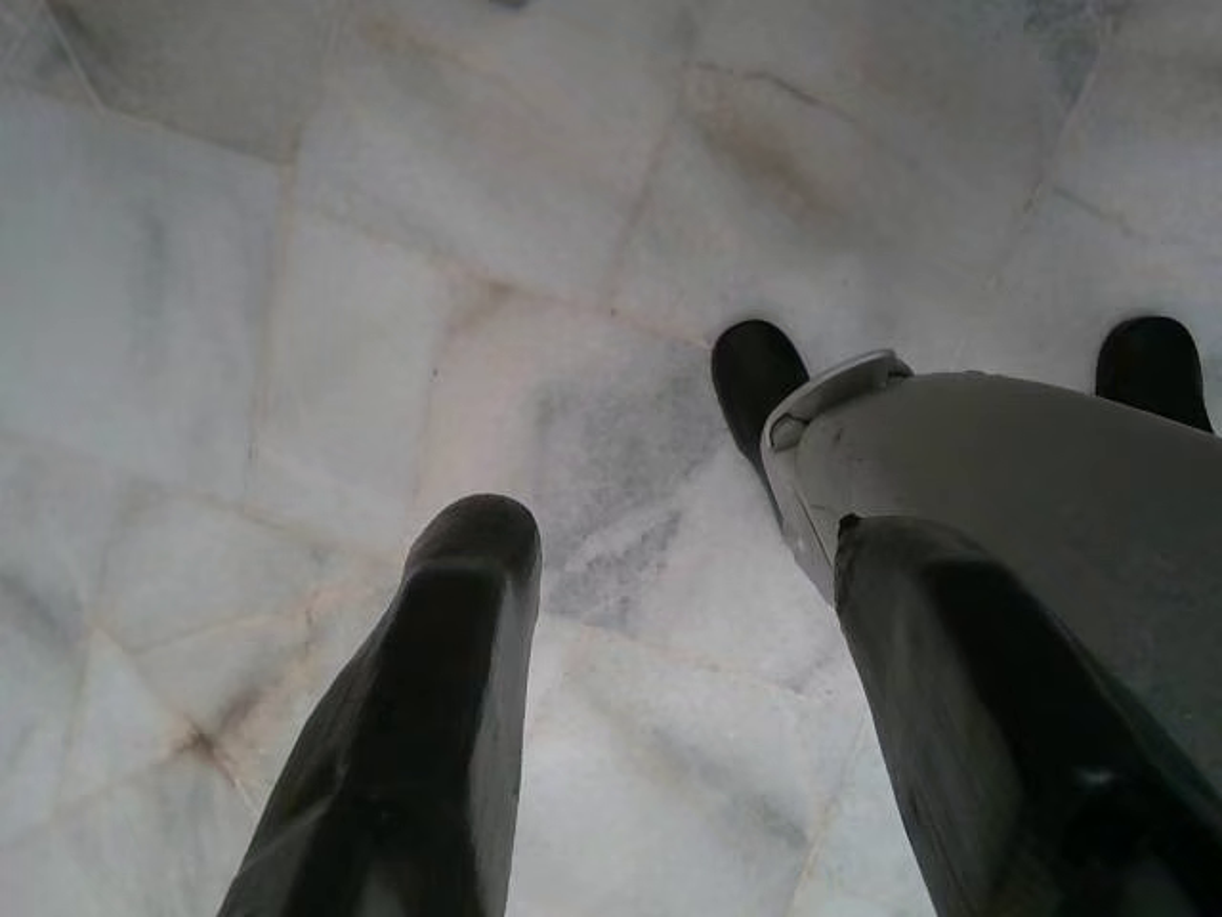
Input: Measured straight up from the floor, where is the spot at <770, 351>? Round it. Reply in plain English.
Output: Its height is 2 centimeters.
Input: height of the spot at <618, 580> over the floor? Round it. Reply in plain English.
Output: Its height is 0 centimeters.
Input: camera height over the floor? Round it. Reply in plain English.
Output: The camera is at 64 centimeters.
